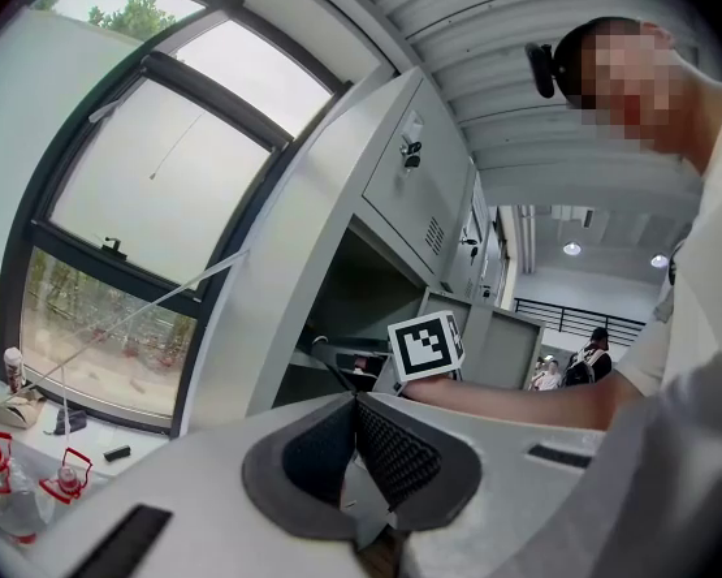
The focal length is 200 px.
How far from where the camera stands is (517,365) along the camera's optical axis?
308mm

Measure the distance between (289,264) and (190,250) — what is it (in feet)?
2.280

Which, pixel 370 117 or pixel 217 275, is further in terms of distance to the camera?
pixel 217 275

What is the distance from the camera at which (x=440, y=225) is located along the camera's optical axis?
417 mm

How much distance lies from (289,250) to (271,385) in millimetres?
184

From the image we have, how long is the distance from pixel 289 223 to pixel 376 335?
31.8cm

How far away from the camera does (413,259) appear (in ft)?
1.191

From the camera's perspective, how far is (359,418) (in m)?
0.095

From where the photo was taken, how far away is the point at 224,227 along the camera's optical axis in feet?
2.288

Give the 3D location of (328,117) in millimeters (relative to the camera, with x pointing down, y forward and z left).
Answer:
(-789, 737, 138)

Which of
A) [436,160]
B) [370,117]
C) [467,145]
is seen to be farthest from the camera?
[467,145]

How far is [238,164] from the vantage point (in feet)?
2.261

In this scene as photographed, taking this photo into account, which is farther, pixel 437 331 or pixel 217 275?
pixel 217 275

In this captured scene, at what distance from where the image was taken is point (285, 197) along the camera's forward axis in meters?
0.475

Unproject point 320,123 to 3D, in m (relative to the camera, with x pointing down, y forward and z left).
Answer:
(-0.872, 0.848, 0.199)

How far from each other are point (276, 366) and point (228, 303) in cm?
36.0

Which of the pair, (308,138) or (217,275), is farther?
(308,138)

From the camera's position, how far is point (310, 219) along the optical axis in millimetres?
268

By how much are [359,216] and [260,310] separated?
192mm

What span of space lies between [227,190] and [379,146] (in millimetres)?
743

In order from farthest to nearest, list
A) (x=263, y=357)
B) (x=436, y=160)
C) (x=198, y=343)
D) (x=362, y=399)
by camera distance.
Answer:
1. (x=198, y=343)
2. (x=436, y=160)
3. (x=263, y=357)
4. (x=362, y=399)

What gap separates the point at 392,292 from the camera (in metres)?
0.492

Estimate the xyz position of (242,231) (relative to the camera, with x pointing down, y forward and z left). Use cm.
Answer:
(-24.1, 70.7, 47.7)
